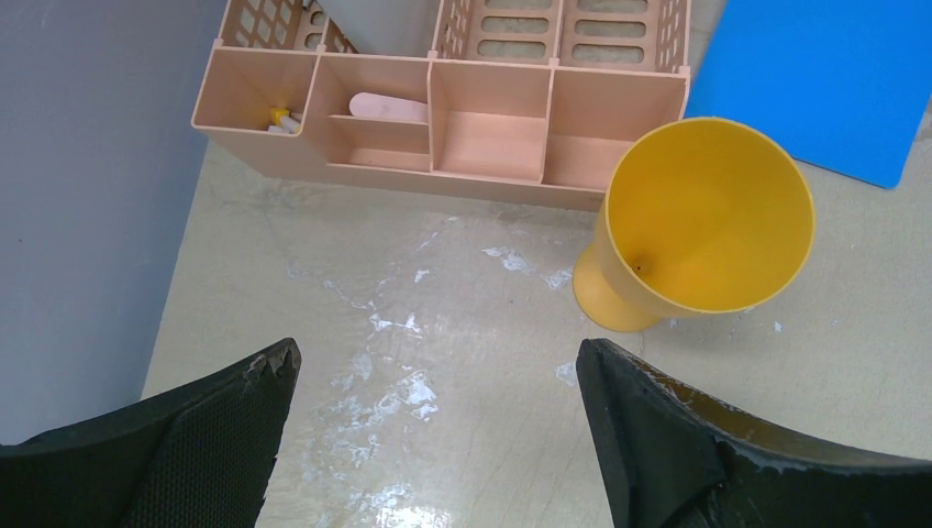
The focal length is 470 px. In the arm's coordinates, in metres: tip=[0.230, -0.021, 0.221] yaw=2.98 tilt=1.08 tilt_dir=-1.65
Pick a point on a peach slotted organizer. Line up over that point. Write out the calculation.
Peach slotted organizer: pixel (548, 79)
Spot straight below the gripper: (500, 371)
Error right in the image ≈ 0.040 m
Error up in the image ≈ 0.184 m
Image right, in the arm's axes = (cos(yaw), sin(yaw)) = (cos(2.98), sin(2.98)) = (-0.987, 0.161)
Image up, in the arm's axes = (-sin(yaw), cos(yaw)) = (-0.161, -0.987)
Move = error right · image right + error up · image up = 0.040 · (-0.987, 0.161) + 0.184 · (-0.161, -0.987) = (-0.069, -0.175) m
Target = tip + move = (0.230, -0.021) + (-0.069, -0.175) = (0.161, -0.196) m
Distance to move = √((-0.069)² + (-0.175)²) = 0.188 m
Already lined up (within 0.02 m)? 0.188 ≥ 0.02, so no
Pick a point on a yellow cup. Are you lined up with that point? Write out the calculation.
Yellow cup: pixel (700, 246)
Spot straight below the gripper: (500, 371)
Error right in the image ≈ 0.120 m
Error up in the image ≈ 0.064 m
Image right, in the arm's axes = (cos(yaw), sin(yaw)) = (cos(2.98), sin(2.98)) = (-0.987, 0.161)
Image up, in the arm's axes = (-sin(yaw), cos(yaw)) = (-0.161, -0.987)
Move = error right · image right + error up · image up = 0.120 · (-0.987, 0.161) + 0.064 · (-0.161, -0.987) = (-0.129, -0.044) m
Target = tip + move = (0.230, -0.021) + (-0.129, -0.044) = (0.101, -0.065) m
Distance to move = √((-0.129)² + (-0.044)²) = 0.136 m
Lined up (within 0.02 m)? 0.136 ≥ 0.02, so no
